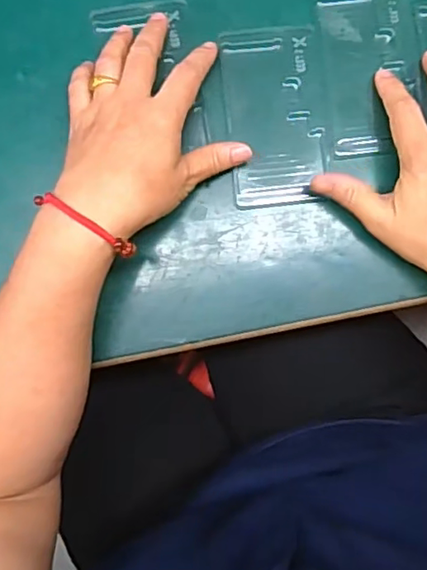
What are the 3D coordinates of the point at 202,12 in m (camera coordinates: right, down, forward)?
(-0.007, -0.199, 0.411)

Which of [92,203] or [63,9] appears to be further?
[63,9]

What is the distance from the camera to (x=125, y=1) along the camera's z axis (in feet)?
1.355

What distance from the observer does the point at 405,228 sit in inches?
14.83

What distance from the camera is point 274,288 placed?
1.359ft

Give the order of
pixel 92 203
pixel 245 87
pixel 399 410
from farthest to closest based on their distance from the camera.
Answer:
pixel 399 410, pixel 245 87, pixel 92 203

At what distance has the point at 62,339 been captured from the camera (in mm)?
357

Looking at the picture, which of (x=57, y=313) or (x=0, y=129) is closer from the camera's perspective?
(x=57, y=313)

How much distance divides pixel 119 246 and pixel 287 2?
0.223 m

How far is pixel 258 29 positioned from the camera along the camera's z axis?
0.410 meters

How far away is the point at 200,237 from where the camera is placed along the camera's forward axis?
16.45 inches

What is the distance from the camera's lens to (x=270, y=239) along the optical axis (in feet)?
1.364

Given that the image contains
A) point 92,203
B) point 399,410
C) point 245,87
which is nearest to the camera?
point 92,203

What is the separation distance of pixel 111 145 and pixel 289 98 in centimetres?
14.0

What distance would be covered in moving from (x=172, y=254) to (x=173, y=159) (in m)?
0.077

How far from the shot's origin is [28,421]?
1.214ft

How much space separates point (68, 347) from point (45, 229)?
72 mm

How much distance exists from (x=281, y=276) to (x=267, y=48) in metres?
0.166

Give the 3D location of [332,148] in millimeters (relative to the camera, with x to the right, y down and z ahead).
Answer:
(88, -101, 412)

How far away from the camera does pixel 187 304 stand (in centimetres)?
41.5

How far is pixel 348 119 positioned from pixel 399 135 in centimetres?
4.6

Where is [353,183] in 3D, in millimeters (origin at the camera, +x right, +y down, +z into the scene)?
(96, -70, 382)
